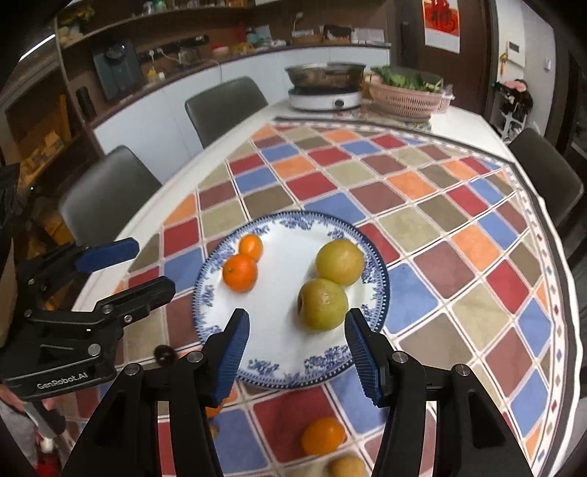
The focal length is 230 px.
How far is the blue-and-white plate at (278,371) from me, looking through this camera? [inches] Around 7.3 inches
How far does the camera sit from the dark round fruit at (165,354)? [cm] Around 19.1 centimetres
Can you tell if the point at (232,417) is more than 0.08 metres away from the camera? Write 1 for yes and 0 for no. 1
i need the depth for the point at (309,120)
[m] Around 0.558 metres
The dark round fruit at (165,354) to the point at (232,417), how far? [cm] Around 9.5 centimetres
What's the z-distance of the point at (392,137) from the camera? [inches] Around 17.7 inches
